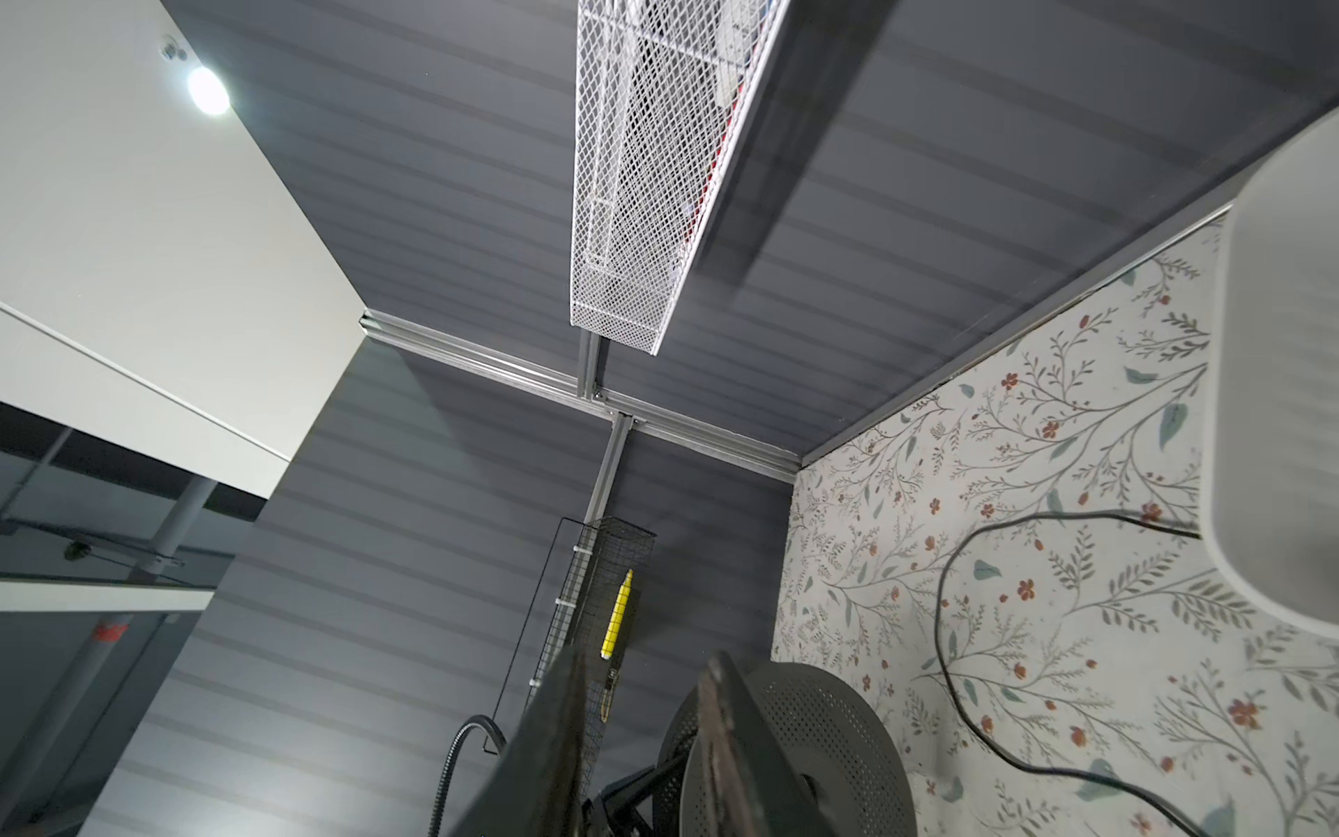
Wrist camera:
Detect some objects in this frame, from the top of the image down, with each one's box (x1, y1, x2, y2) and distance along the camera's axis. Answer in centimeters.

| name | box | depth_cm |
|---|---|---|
| black wire basket | [494, 517, 656, 795] | 85.4 |
| black round mesh speaker | [679, 663, 916, 837] | 35.3 |

